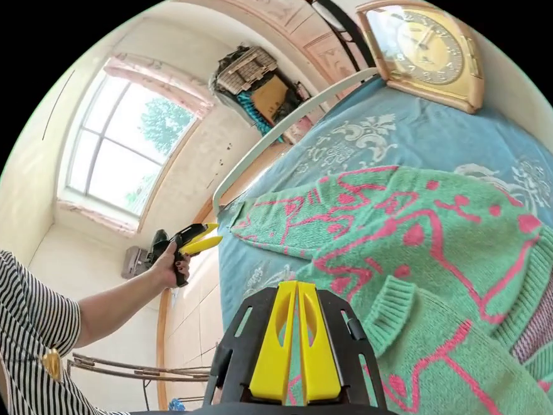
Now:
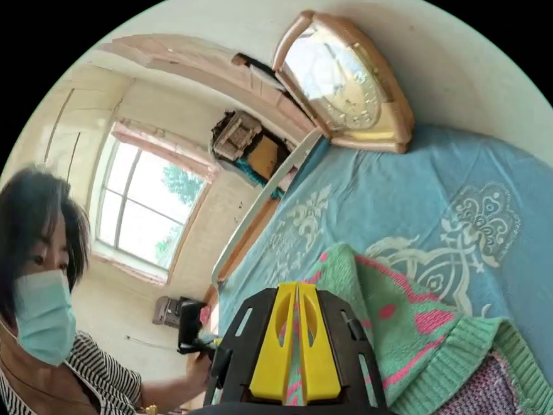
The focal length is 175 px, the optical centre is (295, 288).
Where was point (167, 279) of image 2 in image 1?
[138, 226]
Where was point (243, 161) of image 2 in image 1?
[247, 96]
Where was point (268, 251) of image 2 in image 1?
[307, 164]
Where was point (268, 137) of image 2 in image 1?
[279, 78]
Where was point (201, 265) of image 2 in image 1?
[176, 211]
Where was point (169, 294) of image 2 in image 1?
[139, 244]
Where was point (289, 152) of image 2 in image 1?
[300, 95]
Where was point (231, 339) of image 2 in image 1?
on the gripper
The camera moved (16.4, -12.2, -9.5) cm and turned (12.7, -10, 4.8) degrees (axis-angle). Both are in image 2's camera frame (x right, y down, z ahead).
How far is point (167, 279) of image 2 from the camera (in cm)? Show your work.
Match in image 1: (138, 226)
Lens distortion: too large to triangulate
Estimated depth ≈ 289.1 cm
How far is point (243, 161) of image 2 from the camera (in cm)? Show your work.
Match in image 1: (247, 96)
Lens distortion: too large to triangulate
Estimated depth ≈ 143.7 cm
